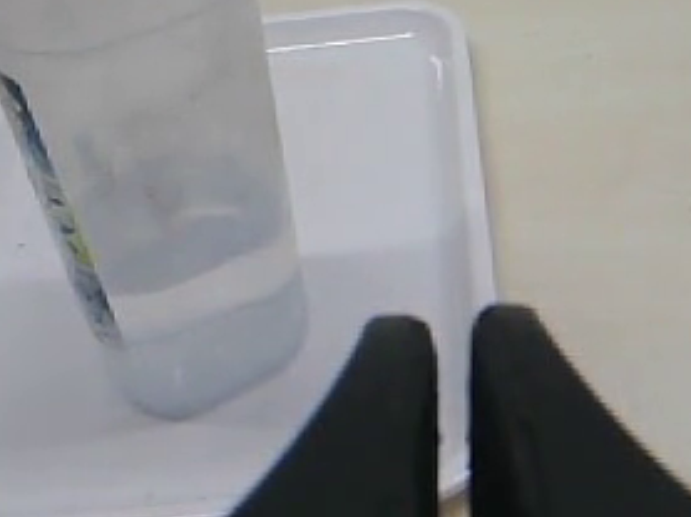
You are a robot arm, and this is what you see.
Tell me by how much the point at (334, 334) is farther from the camera than the point at (75, 155). roughly 9.3 centimeters
the depth at the point at (645, 210)? roughly 42.9 centimeters
Estimate depth: the point at (597, 165). roughly 45.2 centimeters
the depth at the point at (369, 182)? roughly 46.1 centimeters
the depth at the point at (369, 292)? roughly 41.6 centimeters
The point at (587, 277) — depth? roughly 40.8 centimeters
